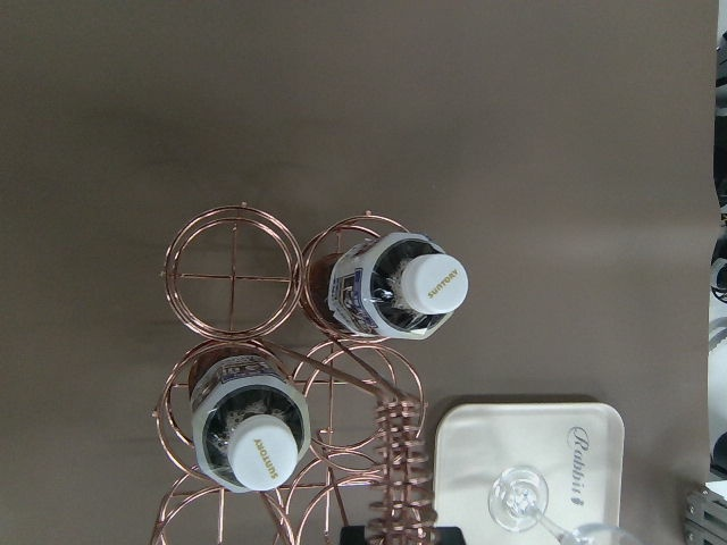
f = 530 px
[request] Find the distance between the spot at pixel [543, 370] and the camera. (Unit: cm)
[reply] 56.8
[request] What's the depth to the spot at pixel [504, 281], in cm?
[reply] 55.4
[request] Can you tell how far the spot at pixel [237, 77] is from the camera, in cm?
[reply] 48.1
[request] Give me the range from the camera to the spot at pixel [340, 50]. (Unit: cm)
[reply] 50.3
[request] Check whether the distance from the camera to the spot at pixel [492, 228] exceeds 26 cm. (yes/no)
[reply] Yes
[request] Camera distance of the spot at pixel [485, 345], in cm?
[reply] 55.1
